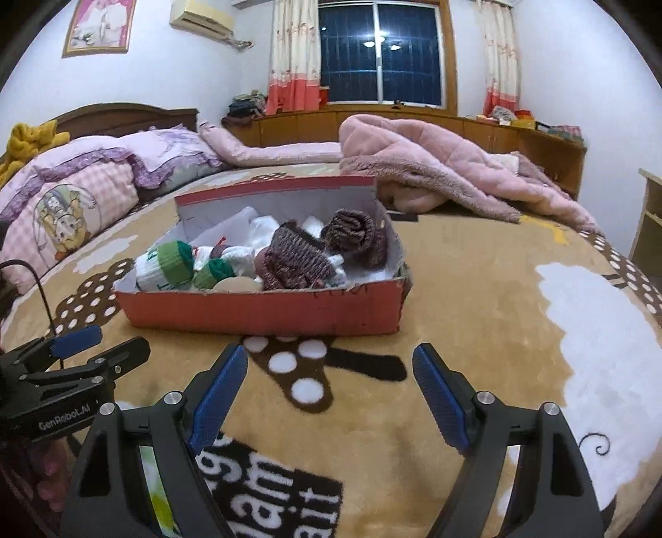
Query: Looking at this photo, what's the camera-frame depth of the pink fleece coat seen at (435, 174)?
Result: roughly 38.6 centimeters
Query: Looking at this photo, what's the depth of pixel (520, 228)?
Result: roughly 36.3 centimeters
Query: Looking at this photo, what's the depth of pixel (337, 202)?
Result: roughly 30.1 centimeters
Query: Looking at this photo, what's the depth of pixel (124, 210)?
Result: roughly 65.5 centimeters
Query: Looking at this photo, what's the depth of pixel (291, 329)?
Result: roughly 19.2 centimeters
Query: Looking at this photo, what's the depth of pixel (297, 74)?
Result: roughly 185.8 centimeters
